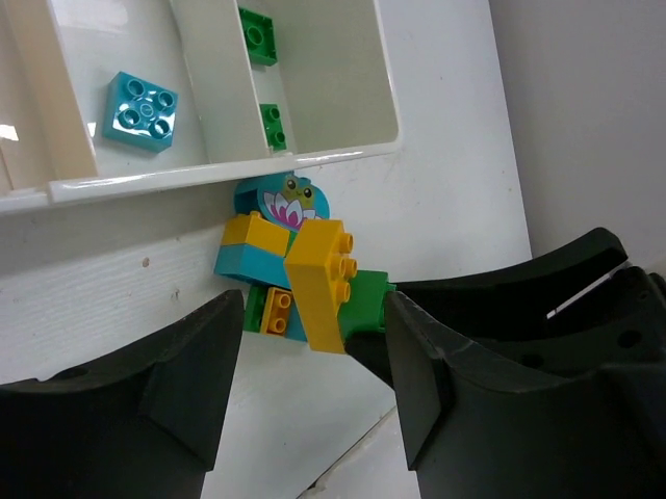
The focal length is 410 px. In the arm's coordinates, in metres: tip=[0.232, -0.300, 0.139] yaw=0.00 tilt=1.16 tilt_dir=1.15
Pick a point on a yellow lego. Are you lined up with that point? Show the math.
Yellow lego: at (319, 267)
Spot straight below the gripper: (175, 300)
Gap right in the image: about 0.013 m
Gap up in the image: about 0.013 m
Image right, in the arm's axes = (cos(yaw), sin(yaw)) = (cos(0.00), sin(0.00)) = (1.000, 0.000)
Image up, in the arm's axes = (-sin(yaw), cos(yaw)) = (0.000, 1.000)
Move = gap right * image right + gap up * image up = 0.013 * (1.000, 0.000) + 0.013 * (0.000, 1.000) = (0.013, 0.013) m
Target = tip + move = (0.232, -0.300) + (0.013, 0.013) = (0.245, -0.287) m
Length of the move = sqrt(0.013^2 + 0.013^2) = 0.018 m
Lined up (within 0.02 m)? 0.018 < 0.02, so yes
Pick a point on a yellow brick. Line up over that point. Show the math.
Yellow brick: at (278, 298)
Spot straight below the gripper: (175, 300)
Gap right in the image: about 0.056 m
Gap up in the image: about 0.001 m
Image right, in the arm's axes = (cos(yaw), sin(yaw)) = (cos(0.00), sin(0.00)) = (1.000, 0.000)
Image up, in the arm's axes = (-sin(yaw), cos(yaw)) = (0.000, 1.000)
Move = gap right * image right + gap up * image up = 0.056 * (1.000, 0.000) + 0.001 * (0.000, 1.000) = (0.056, 0.001) m
Target = tip + move = (0.232, -0.300) + (0.056, 0.001) = (0.288, -0.299) m
Length of the move = sqrt(0.056^2 + 0.001^2) = 0.056 m
Lined up already (within 0.02 m)? 0.056 >= 0.02, so no
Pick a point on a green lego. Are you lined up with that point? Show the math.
Green lego: at (257, 26)
Spot straight below the gripper: (175, 300)
Gap right in the image: about 0.045 m
Gap up in the image: about 0.194 m
Image right, in the arm's axes = (cos(yaw), sin(yaw)) = (cos(0.00), sin(0.00)) = (1.000, 0.000)
Image up, in the arm's axes = (-sin(yaw), cos(yaw)) = (0.000, 1.000)
Move = gap right * image right + gap up * image up = 0.045 * (1.000, 0.000) + 0.194 * (0.000, 1.000) = (0.045, 0.194) m
Target = tip + move = (0.232, -0.300) + (0.045, 0.194) = (0.277, -0.106) m
Length of the move = sqrt(0.045^2 + 0.194^2) = 0.199 m
Lined up (within 0.02 m)? 0.199 >= 0.02, so no
